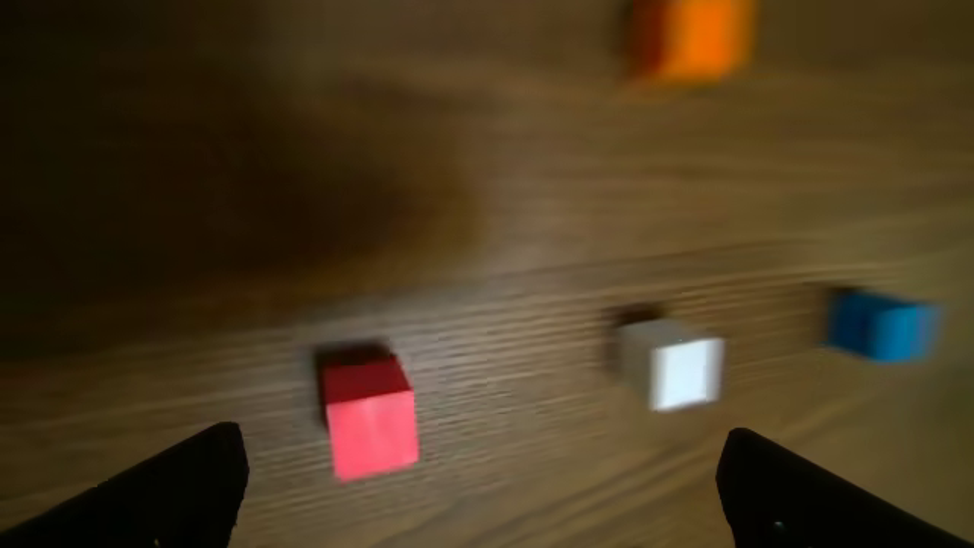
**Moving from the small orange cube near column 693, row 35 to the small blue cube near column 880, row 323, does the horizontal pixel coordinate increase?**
yes

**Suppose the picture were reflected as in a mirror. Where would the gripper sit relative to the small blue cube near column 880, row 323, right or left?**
right

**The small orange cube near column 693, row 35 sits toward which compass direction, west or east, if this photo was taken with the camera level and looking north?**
east

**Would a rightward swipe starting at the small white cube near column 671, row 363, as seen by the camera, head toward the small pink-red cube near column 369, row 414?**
no

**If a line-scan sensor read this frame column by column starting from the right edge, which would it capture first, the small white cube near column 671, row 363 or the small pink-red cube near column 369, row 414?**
the small white cube

